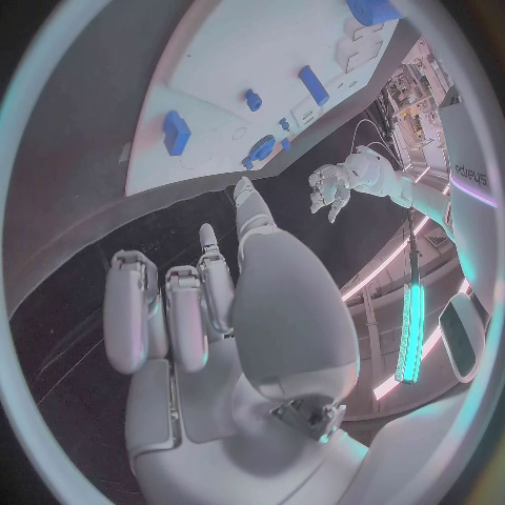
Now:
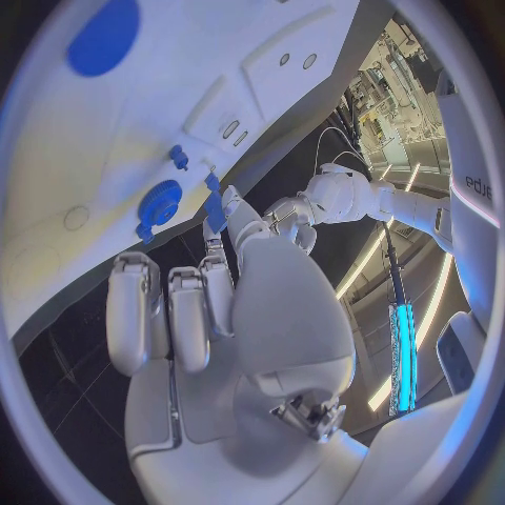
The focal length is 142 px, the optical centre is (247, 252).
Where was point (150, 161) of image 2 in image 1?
[275, 119]
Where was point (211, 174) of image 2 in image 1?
[287, 137]
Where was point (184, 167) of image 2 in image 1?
[289, 128]
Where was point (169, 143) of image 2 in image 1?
[284, 113]
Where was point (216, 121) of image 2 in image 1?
[305, 109]
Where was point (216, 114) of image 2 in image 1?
[307, 106]
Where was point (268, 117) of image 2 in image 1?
[326, 109]
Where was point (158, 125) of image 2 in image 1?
[287, 104]
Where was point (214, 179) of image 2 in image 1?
[288, 141]
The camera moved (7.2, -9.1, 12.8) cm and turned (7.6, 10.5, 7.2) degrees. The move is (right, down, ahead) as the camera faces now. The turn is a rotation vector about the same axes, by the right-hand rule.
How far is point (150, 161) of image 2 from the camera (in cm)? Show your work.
Match in image 1: (275, 119)
Lens distortion: too large to triangulate
Estimated depth ≈ 9.9 cm
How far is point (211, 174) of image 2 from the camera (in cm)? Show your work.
Match in image 1: (287, 137)
Lens distortion: too large to triangulate
Estimated depth ≈ 21.5 cm
